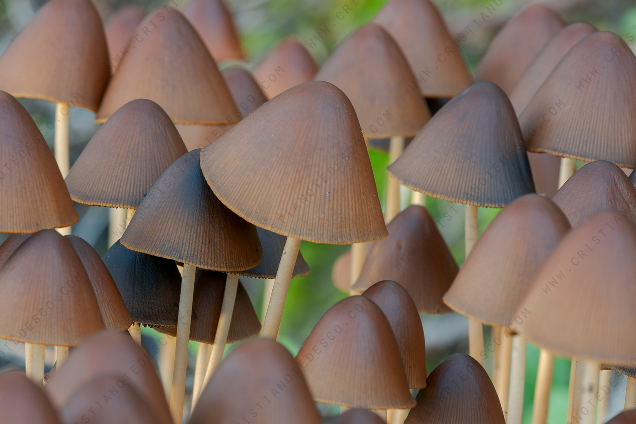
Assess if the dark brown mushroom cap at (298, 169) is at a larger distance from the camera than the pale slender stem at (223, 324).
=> No.
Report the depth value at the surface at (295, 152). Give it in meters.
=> I'd say 0.157 meters.
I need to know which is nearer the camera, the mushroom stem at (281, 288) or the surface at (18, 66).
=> That's the mushroom stem at (281, 288).
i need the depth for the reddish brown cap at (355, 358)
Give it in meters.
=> I'd estimate 0.149 meters.
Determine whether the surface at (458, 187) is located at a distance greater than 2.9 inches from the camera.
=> Yes.
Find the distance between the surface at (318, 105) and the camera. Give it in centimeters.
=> I'd estimate 15.9 centimeters.
